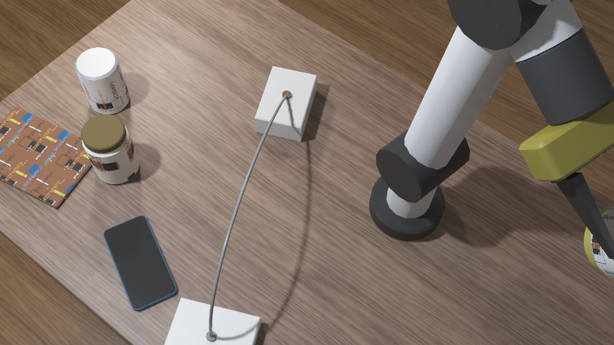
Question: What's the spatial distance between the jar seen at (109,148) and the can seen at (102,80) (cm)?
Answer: Roughly 15.0 centimeters

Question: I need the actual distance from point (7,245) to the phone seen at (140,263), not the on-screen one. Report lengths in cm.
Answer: Roughly 87.9 centimeters

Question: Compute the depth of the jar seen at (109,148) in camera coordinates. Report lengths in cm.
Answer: Roughly 105.8 centimeters

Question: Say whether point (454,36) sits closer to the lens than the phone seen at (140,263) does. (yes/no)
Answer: Yes

